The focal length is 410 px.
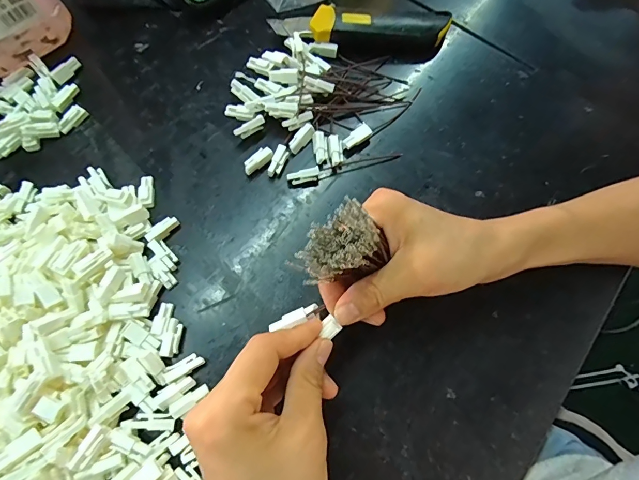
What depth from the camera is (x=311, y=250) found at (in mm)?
215

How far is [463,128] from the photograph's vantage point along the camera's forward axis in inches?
13.56

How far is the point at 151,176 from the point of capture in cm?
31.7

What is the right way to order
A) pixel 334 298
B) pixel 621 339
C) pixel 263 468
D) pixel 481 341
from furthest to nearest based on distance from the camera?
pixel 621 339 → pixel 481 341 → pixel 334 298 → pixel 263 468

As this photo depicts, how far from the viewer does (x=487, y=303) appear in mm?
292

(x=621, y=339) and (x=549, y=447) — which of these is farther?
(x=621, y=339)

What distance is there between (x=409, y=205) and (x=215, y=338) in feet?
0.512

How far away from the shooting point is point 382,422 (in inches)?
10.27

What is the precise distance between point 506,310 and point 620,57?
0.936ft

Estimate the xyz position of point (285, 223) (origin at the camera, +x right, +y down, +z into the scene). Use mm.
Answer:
(-26, -13, 308)

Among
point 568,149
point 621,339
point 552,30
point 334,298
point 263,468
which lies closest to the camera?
point 263,468

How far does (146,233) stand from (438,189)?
222 mm

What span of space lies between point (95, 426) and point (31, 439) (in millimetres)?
33

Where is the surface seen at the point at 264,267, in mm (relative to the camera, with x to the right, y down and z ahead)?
(-40, 20, 296)

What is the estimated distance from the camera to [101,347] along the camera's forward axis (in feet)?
0.843

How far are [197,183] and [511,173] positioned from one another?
25.3 centimetres

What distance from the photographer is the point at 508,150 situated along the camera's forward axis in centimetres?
34.0

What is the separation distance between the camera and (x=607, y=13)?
0.406m

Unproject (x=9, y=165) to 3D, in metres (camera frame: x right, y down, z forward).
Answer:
(-0.244, -0.059, 0.319)

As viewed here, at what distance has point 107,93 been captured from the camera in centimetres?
34.5

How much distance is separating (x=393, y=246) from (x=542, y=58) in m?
0.275

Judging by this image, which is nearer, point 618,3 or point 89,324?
point 89,324

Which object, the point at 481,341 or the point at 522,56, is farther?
the point at 522,56
